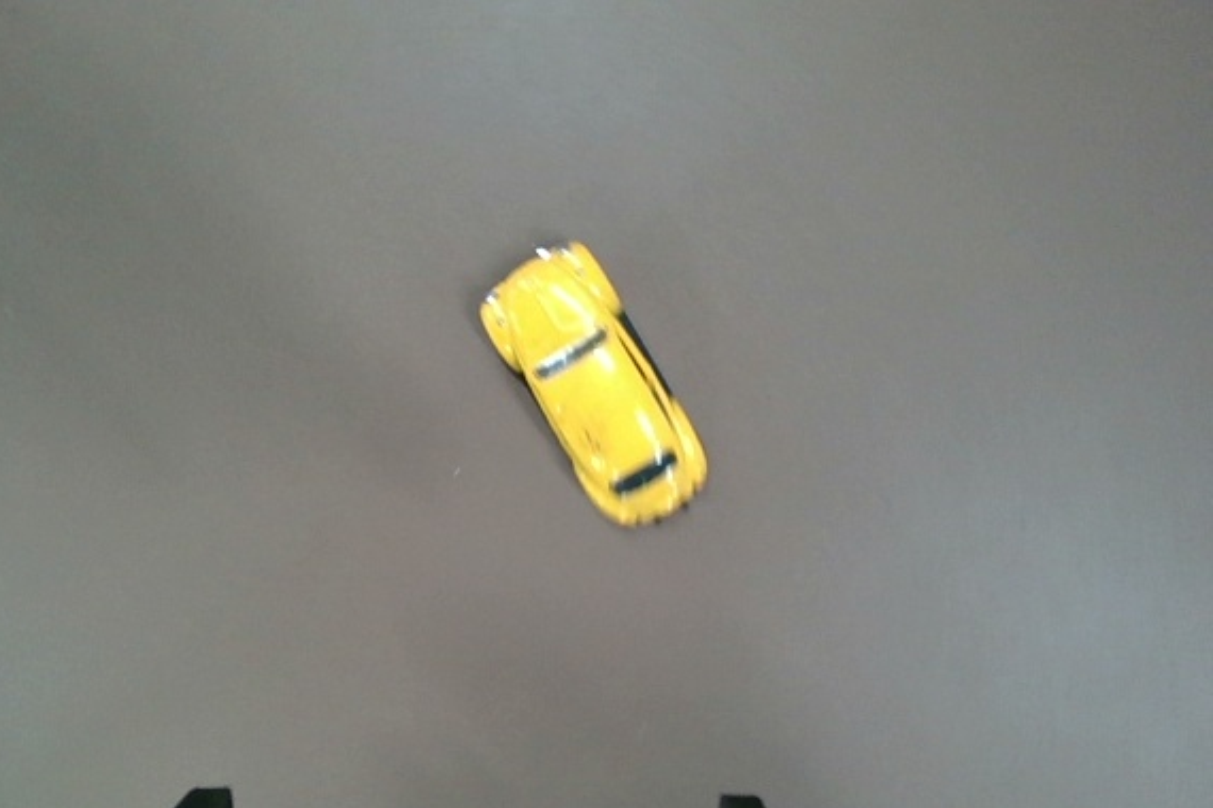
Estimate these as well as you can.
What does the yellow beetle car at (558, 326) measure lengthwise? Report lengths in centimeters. 10.6 cm
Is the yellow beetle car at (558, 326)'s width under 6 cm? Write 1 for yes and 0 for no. 1
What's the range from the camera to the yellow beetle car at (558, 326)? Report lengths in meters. 0.290 m
